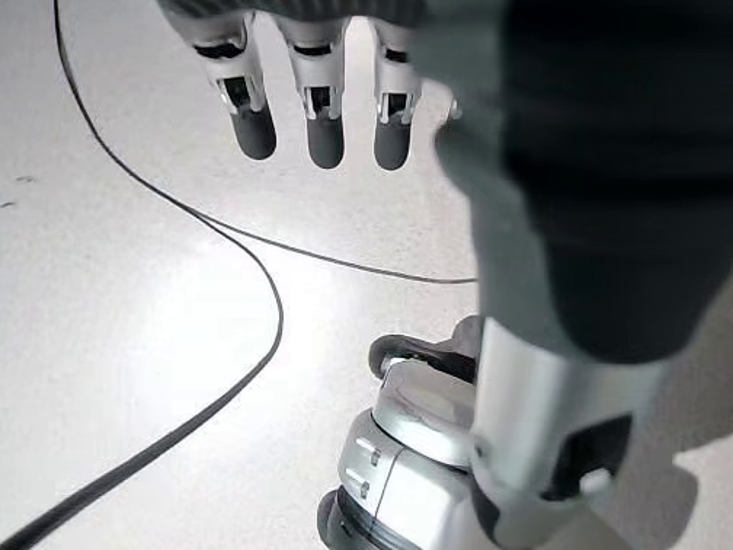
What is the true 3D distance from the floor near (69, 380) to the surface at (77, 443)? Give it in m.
0.091
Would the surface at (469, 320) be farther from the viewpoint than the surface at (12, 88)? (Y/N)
N
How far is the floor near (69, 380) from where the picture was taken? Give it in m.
0.636
